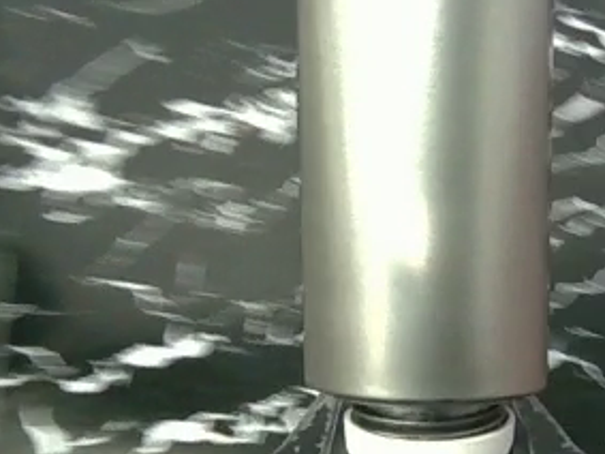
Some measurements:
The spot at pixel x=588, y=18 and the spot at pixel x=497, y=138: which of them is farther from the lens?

the spot at pixel x=588, y=18

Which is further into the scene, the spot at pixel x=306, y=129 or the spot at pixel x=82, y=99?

the spot at pixel x=82, y=99

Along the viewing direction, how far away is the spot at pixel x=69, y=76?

409 mm

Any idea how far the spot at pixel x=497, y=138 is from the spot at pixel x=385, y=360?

29 mm

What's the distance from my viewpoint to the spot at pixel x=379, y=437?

103 mm

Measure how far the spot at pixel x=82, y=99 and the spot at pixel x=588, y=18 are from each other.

231 mm

